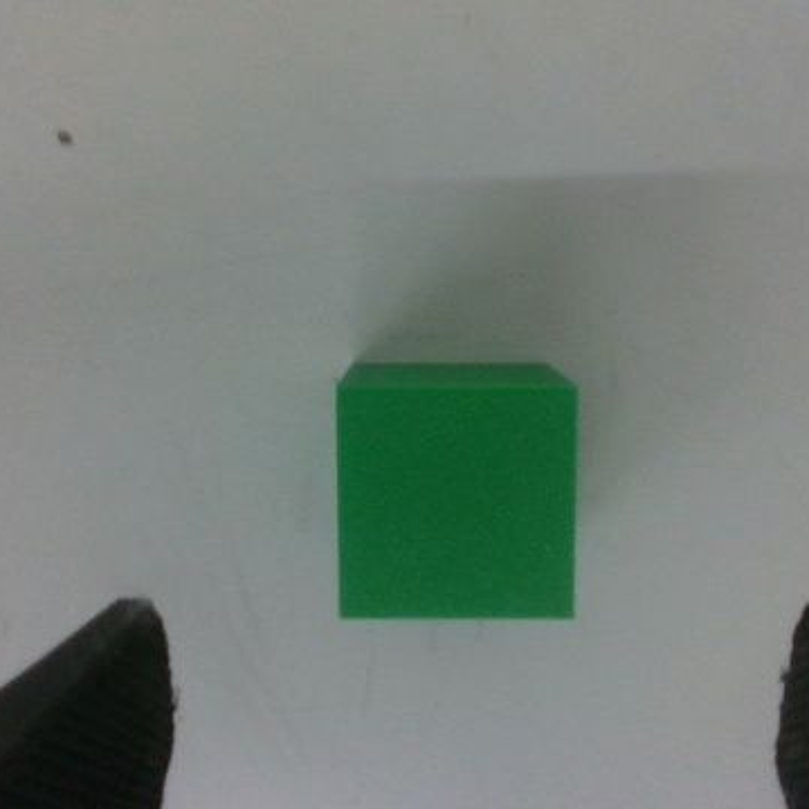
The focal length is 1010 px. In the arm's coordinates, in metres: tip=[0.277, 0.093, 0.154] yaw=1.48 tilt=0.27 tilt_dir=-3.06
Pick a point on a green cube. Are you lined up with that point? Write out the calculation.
Green cube: at (455, 493)
Spot straight below the gripper: (475, 525)
Offset right in the picture ≈ -0.004 m
Offset up in the picture ≈ 0.007 m
Picture right, in the arm's axes = (cos(yaw), sin(yaw)) = (cos(1.48), sin(1.48)) = (0.091, 0.996)
Picture up, in the arm's axes = (-sin(yaw), cos(yaw)) = (-0.996, 0.091)
Move = offset right · picture right + offset up · picture up = -0.004 · (0.091, 0.996) + 0.007 · (-0.996, 0.091) = (-0.007, -0.003) m
Target = tip + move = (0.277, 0.093) + (-0.007, -0.003) = (0.270, 0.090) m
Length of the move = √((-0.007)² + (-0.003)²) = 0.008 m
Lined up (within 0.02 m)? 0.008 < 0.02, so yes
